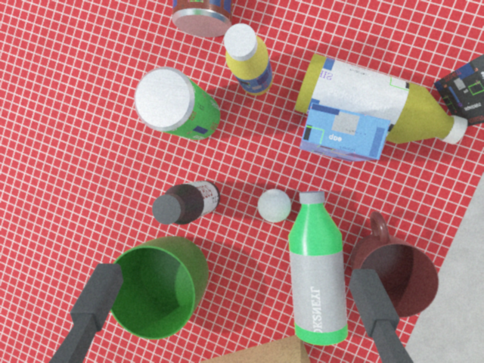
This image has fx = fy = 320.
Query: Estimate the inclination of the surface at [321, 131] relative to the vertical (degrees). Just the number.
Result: 90
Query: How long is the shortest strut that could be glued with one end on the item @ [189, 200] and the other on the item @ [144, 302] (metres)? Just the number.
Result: 0.038
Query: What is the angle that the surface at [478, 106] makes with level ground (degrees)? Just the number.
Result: 90
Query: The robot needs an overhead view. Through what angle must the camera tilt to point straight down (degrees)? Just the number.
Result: 10
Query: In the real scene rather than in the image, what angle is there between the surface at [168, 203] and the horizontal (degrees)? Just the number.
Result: 0
